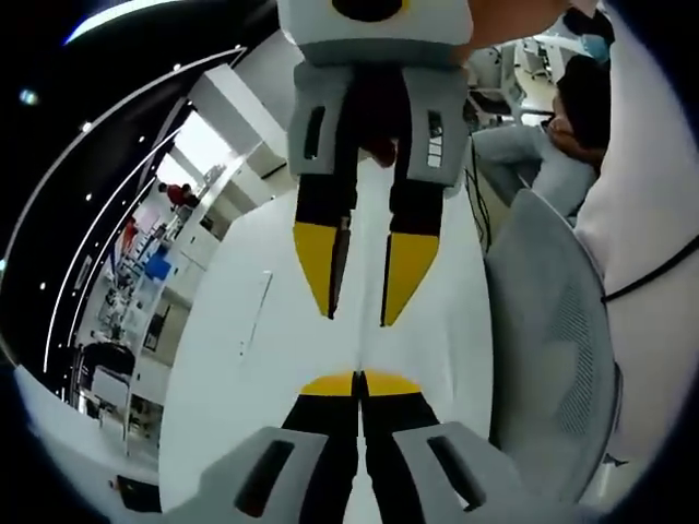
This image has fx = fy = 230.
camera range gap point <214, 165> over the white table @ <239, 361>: 368 centimetres.
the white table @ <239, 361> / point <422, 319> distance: 50 centimetres.
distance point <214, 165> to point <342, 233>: 565 centimetres.
